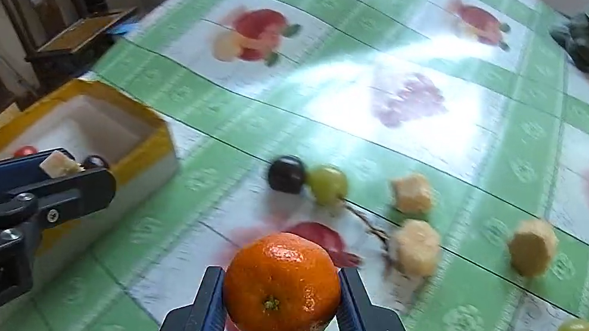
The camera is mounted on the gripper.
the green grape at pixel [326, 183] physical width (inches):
0.9
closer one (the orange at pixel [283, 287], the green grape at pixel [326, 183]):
orange
